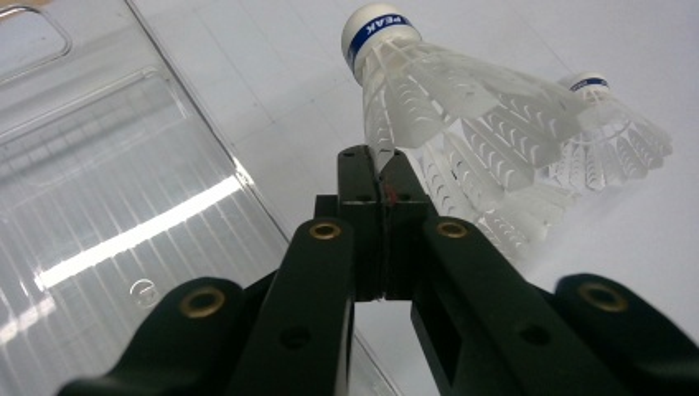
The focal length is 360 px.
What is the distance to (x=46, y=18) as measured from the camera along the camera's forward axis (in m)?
0.231

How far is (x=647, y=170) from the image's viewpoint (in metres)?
0.224

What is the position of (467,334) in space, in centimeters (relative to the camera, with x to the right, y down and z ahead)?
(2.0, 2.3, 6.1)

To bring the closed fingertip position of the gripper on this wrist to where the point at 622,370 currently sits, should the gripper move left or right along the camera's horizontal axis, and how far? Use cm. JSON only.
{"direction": "right", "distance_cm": 3.5}

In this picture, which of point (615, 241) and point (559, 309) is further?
point (615, 241)

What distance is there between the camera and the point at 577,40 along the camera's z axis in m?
0.282

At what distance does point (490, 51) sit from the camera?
0.878ft

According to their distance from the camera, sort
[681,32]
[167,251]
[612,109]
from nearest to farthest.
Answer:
[167,251]
[612,109]
[681,32]

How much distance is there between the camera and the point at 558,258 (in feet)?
0.752

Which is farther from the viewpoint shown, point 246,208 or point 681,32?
point 681,32

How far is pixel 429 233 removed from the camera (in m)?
0.079

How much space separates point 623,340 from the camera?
54mm

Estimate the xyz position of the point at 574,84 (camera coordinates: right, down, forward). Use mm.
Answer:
(155, -78, 246)

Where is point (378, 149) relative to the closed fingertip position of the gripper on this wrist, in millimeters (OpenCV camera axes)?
(5, -12, 16)

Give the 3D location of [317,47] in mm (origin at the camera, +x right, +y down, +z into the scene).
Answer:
(-23, -106, 250)

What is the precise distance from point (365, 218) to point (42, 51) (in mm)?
260

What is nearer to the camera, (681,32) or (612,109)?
(612,109)

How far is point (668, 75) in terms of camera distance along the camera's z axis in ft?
0.928

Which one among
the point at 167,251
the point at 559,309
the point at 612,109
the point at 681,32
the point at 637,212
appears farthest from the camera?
the point at 681,32

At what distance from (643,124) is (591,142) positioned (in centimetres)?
3.7

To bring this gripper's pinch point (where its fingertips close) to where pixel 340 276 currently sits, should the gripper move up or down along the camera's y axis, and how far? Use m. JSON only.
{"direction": "down", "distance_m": 0.019}

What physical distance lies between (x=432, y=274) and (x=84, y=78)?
0.253m

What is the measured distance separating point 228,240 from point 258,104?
0.089 m

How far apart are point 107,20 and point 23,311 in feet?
0.604

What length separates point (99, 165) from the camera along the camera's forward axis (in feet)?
0.688

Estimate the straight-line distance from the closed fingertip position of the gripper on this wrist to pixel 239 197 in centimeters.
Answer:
12.8

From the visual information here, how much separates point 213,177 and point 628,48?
13.09 inches
